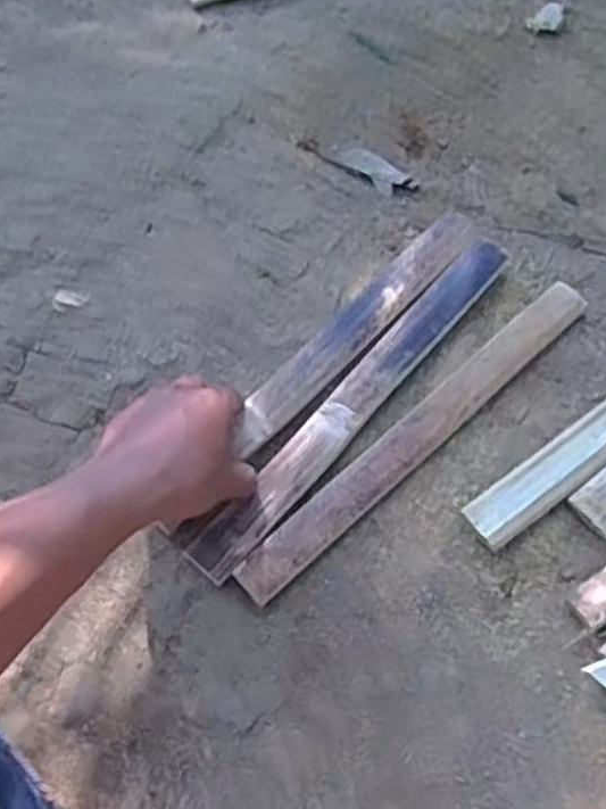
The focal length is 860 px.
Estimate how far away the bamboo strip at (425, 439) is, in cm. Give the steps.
Endpoints: (245, 592), (573, 291)
Actual span ≈ 33.1 cm
Span in pixels = √((573 − 245)² + (592 − 291)²) = 445 px
Distance from the camera = focal length × actual span ÷ span in pixels = 860 × 33.1 ÷ 445 = 64.0 cm
